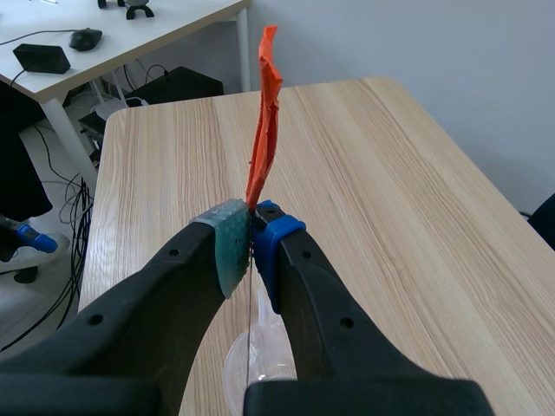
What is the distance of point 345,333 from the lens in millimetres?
64

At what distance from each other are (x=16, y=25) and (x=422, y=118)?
114.3 cm

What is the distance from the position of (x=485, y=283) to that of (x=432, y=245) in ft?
0.253

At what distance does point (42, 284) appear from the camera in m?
1.267

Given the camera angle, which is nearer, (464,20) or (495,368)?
(495,368)

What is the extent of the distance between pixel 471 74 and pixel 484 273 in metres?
0.625

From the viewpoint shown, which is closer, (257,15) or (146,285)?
(146,285)

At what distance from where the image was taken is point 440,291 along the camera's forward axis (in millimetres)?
413

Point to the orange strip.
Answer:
[264,113]

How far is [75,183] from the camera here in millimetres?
1641

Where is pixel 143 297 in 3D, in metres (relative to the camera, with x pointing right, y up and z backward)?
(-0.029, -0.019, -0.071)

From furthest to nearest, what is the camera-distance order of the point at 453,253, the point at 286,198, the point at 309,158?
the point at 309,158 > the point at 286,198 > the point at 453,253

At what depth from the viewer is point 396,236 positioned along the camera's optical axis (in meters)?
0.470

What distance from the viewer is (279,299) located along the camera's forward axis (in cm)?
10.4

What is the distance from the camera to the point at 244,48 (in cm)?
122.8

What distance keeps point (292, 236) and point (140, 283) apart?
44 mm

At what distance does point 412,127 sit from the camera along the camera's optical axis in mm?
637

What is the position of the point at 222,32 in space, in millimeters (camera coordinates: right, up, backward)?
(-226, 649, -1256)
